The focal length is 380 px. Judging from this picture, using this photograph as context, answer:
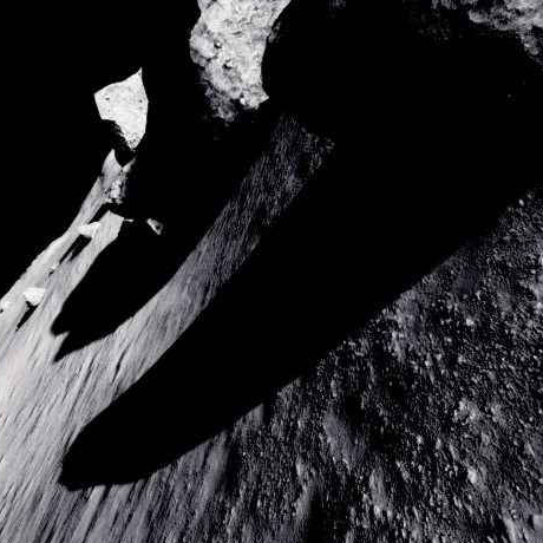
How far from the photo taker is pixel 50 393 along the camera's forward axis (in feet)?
79.2

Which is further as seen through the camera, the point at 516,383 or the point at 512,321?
the point at 512,321

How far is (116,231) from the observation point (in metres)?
33.4

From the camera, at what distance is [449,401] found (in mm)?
3428

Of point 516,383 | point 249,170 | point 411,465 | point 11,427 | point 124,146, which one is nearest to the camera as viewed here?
point 516,383

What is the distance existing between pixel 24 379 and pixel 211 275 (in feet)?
82.3

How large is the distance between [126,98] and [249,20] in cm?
2246

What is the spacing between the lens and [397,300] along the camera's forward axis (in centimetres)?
461

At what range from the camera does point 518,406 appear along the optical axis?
2920 millimetres

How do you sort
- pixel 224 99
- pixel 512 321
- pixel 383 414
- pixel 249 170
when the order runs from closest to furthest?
pixel 512 321
pixel 383 414
pixel 224 99
pixel 249 170

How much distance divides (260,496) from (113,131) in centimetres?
3383

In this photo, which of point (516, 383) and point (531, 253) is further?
point (531, 253)

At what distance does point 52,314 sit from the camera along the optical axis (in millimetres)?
33156

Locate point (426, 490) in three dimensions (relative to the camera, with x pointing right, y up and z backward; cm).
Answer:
(122, -171, -326)

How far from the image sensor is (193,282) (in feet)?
51.0

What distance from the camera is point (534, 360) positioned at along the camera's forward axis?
2963 mm

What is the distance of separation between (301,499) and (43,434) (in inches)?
854

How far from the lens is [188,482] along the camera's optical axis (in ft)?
23.6

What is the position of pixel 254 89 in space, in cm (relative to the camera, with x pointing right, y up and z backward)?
(-66, 677, -1333)

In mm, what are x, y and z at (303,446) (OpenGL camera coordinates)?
(373, -2107, -4877)

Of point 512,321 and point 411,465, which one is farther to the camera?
point 411,465

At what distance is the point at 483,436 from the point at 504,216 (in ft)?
6.64

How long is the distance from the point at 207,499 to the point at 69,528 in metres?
8.41
